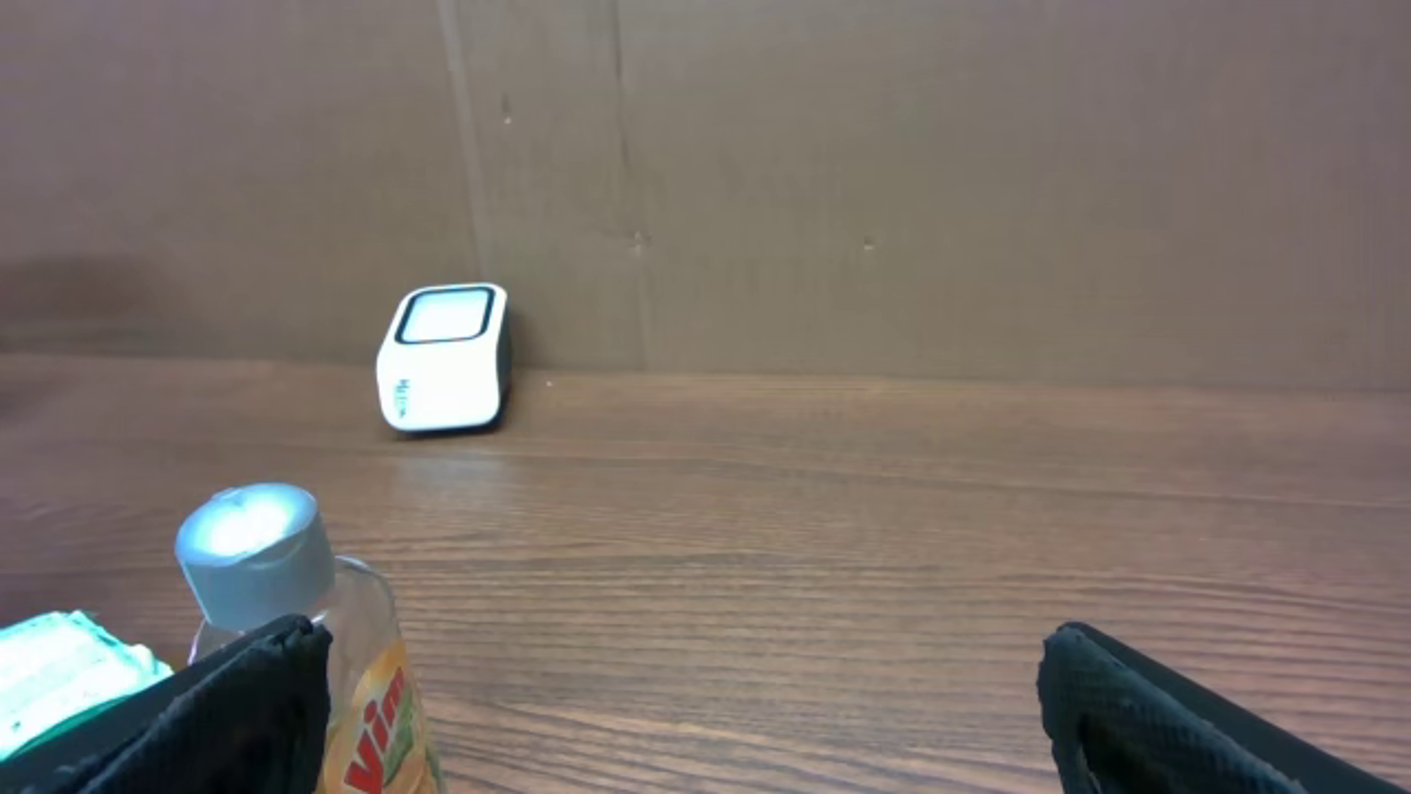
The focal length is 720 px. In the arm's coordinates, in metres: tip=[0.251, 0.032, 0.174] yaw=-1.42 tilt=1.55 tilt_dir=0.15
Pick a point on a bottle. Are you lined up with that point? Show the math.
Bottle: pixel (375, 673)
Going straight down, the gripper lands: below the image
Error right in the image ~ -0.093 m
Error up in the image ~ 0.072 m
Image right, in the arm's axes = (cos(yaw), sin(yaw)) = (cos(-1.42), sin(-1.42)) = (0.150, -0.989)
Image up, in the arm's axes = (-sin(yaw), cos(yaw)) = (0.989, 0.150)
Move = error right * image right + error up * image up = -0.093 * (0.150, -0.989) + 0.072 * (0.989, 0.150) = (0.057, 0.103) m
Goal = tip + move = (0.251, 0.032) + (0.057, 0.103) = (0.308, 0.135) m
Distance to move = sqrt(0.057**2 + 0.103**2) = 0.118 m
Lined up (within 0.02 m)? 0.118 >= 0.02, so no
